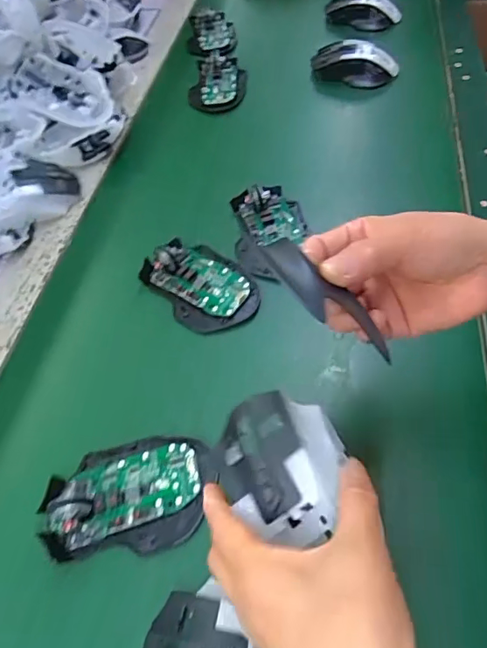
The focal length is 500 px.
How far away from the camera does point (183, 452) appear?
0.387m

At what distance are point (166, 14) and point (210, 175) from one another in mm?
372

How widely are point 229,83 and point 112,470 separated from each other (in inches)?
19.34

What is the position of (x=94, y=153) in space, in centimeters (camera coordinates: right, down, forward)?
(-17.1, -20.0, 57.4)

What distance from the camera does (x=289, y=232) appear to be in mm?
480

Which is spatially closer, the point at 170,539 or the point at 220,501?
the point at 220,501

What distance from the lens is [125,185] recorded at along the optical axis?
665 millimetres

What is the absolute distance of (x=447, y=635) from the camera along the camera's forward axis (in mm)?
393

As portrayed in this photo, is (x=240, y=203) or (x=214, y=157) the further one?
(x=214, y=157)

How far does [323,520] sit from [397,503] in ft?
0.660

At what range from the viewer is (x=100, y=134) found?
565 millimetres

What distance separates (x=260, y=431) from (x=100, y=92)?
46.4cm

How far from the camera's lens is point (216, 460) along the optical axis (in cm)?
38.2

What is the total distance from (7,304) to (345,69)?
47.1 centimetres

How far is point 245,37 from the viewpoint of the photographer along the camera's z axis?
843 millimetres

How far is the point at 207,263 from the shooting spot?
0.471 m

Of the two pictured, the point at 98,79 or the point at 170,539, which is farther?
the point at 98,79

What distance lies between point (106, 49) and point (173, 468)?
0.557 m

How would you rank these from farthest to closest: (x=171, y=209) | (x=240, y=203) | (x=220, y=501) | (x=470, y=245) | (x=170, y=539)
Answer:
(x=171, y=209)
(x=240, y=203)
(x=170, y=539)
(x=220, y=501)
(x=470, y=245)

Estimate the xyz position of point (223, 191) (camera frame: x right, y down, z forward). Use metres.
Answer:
(-0.026, -0.177, 0.643)

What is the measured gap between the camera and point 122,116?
0.566m

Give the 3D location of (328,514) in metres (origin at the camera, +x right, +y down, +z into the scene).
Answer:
(0.046, 0.097, 0.273)

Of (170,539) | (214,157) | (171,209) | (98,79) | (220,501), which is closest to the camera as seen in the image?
(220,501)
